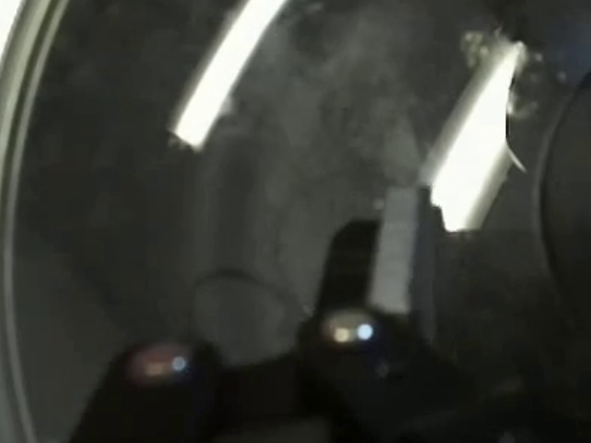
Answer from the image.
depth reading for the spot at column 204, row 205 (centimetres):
20.4
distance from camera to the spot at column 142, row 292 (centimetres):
20.7
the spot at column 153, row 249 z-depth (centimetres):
20.6
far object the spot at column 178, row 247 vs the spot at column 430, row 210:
spot at column 178, row 247
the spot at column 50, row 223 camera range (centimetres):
20.5
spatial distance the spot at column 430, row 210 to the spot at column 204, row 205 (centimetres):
6.2
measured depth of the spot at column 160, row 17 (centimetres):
20.5
